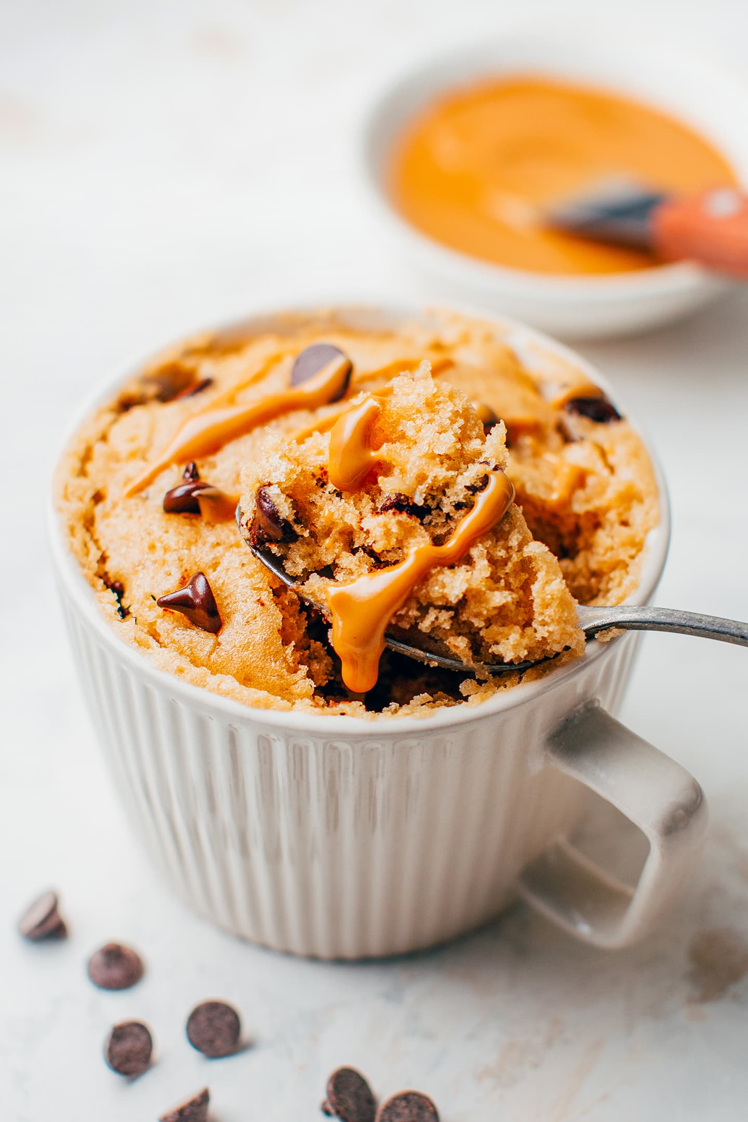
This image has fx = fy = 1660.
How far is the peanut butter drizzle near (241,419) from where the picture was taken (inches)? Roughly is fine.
10 inches
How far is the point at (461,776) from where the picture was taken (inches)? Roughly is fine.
9 inches
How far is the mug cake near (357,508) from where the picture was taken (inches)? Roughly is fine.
9 inches
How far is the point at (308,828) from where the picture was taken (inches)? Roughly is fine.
9 inches
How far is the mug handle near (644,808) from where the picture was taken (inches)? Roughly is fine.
9 inches
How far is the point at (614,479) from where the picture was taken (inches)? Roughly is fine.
10 inches
